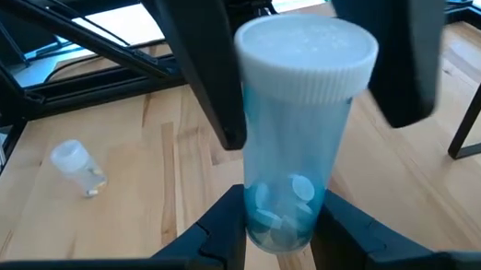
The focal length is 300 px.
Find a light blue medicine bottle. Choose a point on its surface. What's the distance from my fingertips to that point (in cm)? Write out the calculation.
Where the fingertips would meet: pixel (278, 196), depth ≈ 10.9 cm
Light blue medicine bottle: pixel (294, 135), depth ≈ 6.4 cm
Forward = object depth - fingertip depth = 6.4 - 10.9 = -4.5 cm
Right of the fingertips ≈ -0.1 cm
Down from the fingertips ≈ -2.1 cm
Distance = √(forward² + right² + down²) = √((-4.5)² + (-0.1)² + (-2.1)²) = 5.0 cm
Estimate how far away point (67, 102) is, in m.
0.45
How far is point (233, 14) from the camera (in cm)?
42.0
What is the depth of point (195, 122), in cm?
40.4
